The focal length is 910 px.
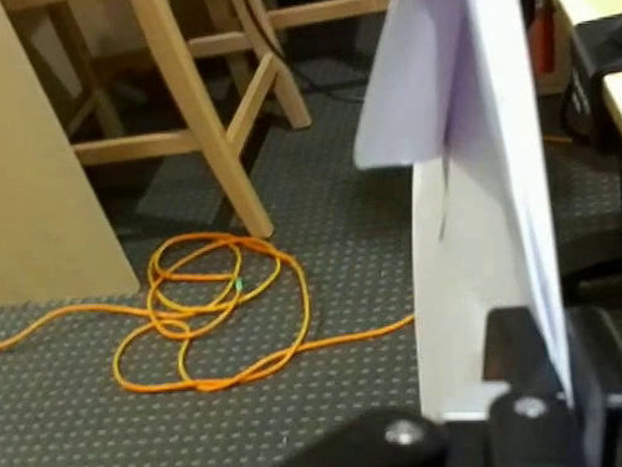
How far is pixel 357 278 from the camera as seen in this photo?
1.65 meters

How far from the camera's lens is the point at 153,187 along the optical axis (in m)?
2.07

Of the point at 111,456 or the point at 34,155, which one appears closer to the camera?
the point at 111,456

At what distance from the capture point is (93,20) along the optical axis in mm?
2109

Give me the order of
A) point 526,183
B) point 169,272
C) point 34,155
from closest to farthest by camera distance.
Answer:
point 526,183, point 34,155, point 169,272

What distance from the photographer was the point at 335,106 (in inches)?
85.37

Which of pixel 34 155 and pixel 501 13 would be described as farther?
pixel 34 155

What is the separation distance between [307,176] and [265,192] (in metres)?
0.10

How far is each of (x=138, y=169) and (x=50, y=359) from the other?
0.60 metres

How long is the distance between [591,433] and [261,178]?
1863 mm

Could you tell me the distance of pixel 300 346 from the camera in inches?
60.52

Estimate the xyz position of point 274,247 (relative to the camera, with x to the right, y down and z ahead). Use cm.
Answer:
(-6.9, 2.8, 177.8)

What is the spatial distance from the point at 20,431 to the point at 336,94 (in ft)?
3.55

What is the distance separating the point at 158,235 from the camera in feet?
6.24

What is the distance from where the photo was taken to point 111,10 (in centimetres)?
209.1

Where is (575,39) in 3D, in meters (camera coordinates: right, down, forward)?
(0.194, -0.142, 0.663)

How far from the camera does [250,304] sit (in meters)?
1.66

